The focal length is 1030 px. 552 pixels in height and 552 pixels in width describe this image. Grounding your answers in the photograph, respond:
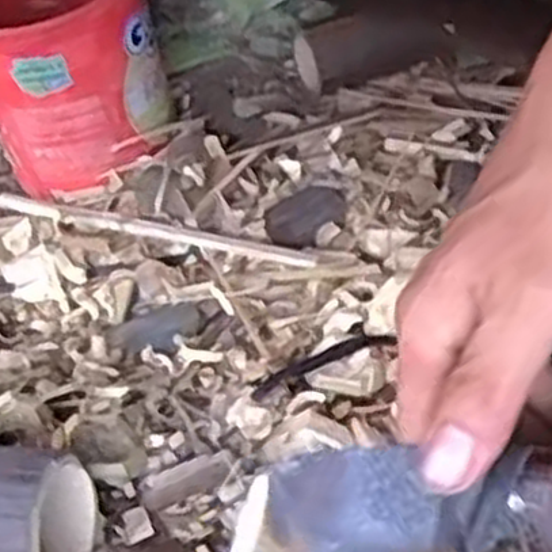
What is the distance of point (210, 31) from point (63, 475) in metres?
0.508

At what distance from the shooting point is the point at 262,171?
73.1 centimetres

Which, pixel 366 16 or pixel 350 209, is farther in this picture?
pixel 366 16

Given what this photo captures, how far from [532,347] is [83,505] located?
279 millimetres

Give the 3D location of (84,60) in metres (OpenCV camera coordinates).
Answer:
(-0.125, -0.141, 0.671)

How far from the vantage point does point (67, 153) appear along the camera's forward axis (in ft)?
2.342

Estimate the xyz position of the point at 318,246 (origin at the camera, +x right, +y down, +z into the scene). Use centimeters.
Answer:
(2.8, -2.0, 68.3)

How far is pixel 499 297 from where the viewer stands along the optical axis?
0.290 metres

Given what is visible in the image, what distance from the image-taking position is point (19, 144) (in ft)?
2.377

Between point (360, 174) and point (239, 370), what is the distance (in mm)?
191

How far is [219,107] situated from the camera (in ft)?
2.671

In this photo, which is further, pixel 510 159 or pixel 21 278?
pixel 21 278

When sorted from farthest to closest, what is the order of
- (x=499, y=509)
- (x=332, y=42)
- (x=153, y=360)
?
(x=332, y=42), (x=153, y=360), (x=499, y=509)

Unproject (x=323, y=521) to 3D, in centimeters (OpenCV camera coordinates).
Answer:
(1.6, 8.1, 33.9)

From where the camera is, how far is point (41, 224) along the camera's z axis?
2.329 feet

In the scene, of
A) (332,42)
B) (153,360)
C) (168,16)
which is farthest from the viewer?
(168,16)

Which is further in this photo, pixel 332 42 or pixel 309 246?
pixel 332 42

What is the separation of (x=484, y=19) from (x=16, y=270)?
394 mm

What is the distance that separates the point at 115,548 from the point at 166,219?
0.788 ft

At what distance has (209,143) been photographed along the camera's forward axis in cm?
73.9

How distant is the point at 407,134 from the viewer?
76.7cm

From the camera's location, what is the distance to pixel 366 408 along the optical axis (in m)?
0.594

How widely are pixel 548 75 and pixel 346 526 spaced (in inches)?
6.15
